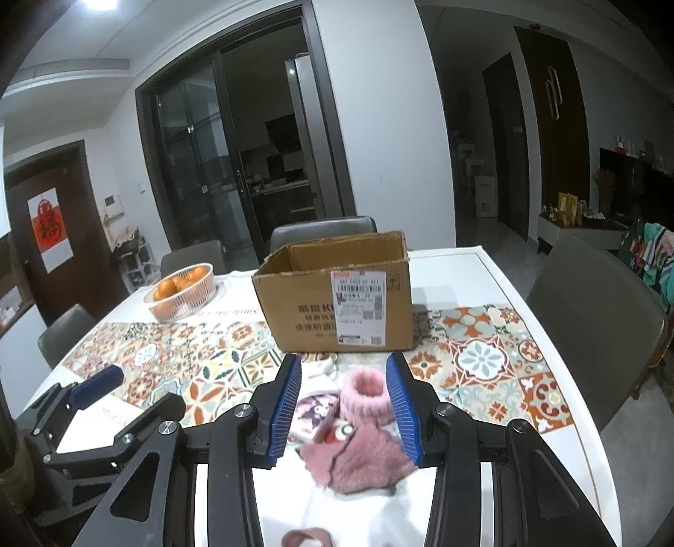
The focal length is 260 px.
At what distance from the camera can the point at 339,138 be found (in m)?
1.352

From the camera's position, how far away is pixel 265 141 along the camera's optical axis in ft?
11.061

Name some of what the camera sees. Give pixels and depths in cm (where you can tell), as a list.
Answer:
- pink sock (360, 441): 22.4 cm
- ribbed cuff (367, 392)

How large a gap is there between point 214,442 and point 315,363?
33.6cm

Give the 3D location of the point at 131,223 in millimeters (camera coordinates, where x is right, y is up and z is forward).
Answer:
(-1901, 497, 1861)

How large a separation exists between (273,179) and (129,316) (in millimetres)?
3382

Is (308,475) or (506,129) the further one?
(506,129)

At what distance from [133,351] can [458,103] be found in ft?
13.466

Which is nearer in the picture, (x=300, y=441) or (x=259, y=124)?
(x=300, y=441)

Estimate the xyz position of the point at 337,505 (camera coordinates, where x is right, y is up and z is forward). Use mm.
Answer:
(-1, -239, 194)

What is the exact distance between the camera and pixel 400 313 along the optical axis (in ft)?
1.168

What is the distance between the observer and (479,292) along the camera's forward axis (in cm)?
49.0

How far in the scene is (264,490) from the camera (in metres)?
0.216

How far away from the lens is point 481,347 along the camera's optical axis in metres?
0.355

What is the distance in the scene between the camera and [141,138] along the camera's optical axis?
148.2cm

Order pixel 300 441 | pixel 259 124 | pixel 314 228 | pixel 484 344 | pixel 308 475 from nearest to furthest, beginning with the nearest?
1. pixel 308 475
2. pixel 300 441
3. pixel 484 344
4. pixel 314 228
5. pixel 259 124

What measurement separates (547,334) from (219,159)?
1.994 m

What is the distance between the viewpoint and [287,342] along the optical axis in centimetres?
42.7
